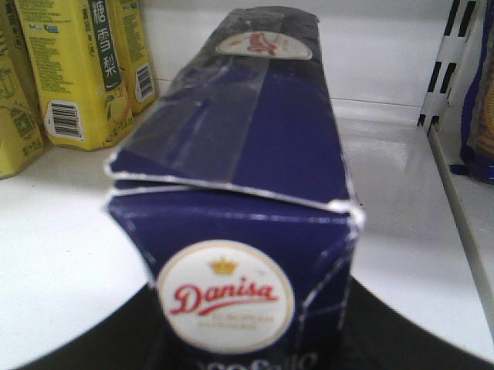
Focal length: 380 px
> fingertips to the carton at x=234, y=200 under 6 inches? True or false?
true
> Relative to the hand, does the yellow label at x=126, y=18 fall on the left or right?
left
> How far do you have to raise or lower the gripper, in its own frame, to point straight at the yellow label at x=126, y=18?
3.0 inches up
